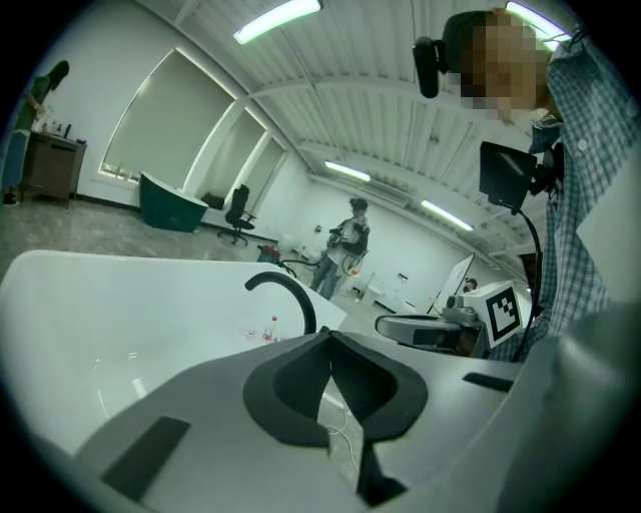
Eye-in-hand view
The surface at (x=389, y=169) appears at a camera distance of 260 cm.
In the real scene, the surface at (x=299, y=238) and the surface at (x=390, y=134) are separated by 374 cm, point to point.
Comparing the spout at (x=298, y=293) with the surface at (x=378, y=299), the nearer to the camera is the spout at (x=298, y=293).
The spout at (x=298, y=293) lies at a distance from the surface at (x=291, y=258) of about 399 cm.
From the camera's viewpoint, the closer of the surface at (x=381, y=219) and the surface at (x=390, y=134) is the surface at (x=390, y=134).
